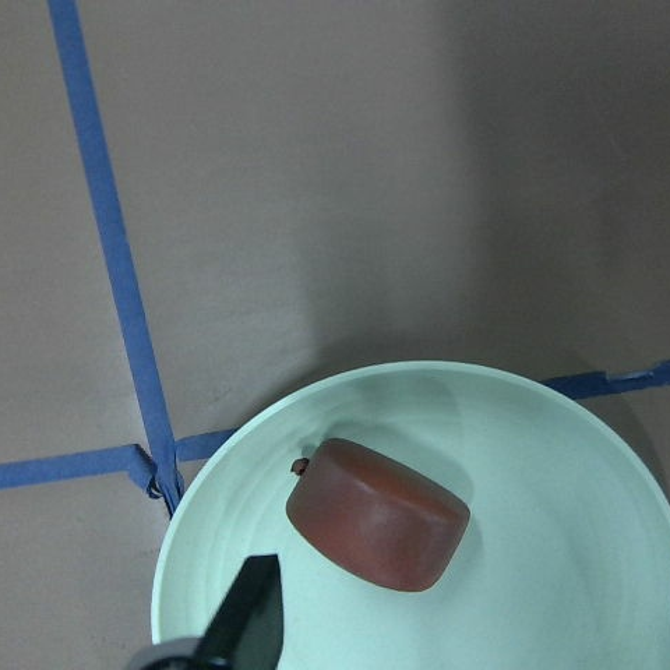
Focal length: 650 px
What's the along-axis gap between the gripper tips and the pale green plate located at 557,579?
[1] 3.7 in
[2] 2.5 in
[1]
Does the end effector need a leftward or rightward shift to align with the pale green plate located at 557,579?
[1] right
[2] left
[1]
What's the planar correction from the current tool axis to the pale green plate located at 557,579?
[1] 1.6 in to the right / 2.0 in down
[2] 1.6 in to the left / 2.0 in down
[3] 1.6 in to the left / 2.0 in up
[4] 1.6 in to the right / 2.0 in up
[1]
